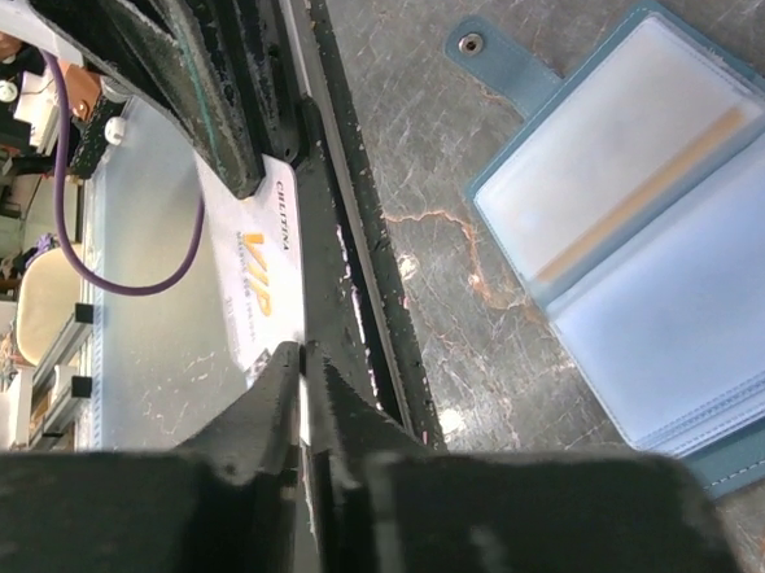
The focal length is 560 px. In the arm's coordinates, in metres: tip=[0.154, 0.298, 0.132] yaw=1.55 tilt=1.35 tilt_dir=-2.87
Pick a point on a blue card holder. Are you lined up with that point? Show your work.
Blue card holder: pixel (669, 270)
Going straight down, the gripper lands at: (554, 388)
Offset right in the image ≈ 0.053 m
Offset up in the image ≈ 0.031 m
Image right, in the arm's axes = (cos(yaw), sin(yaw)) = (cos(1.55), sin(1.55)) = (0.021, 1.000)
Image up, in the arm's axes = (-sin(yaw), cos(yaw)) = (-1.000, 0.021)
Move = offset right × image right + offset up × image up = 0.053 × (0.021, 1.000) + 0.031 × (-1.000, 0.021) = (-0.030, 0.054) m
New position = tip + move = (0.154, 0.298) + (-0.030, 0.054) = (0.124, 0.352) m
Distance to move = √((-0.030)² + 0.054²) = 0.062 m
Lined up (within 0.02 m)? 0.062 ≥ 0.02, so no
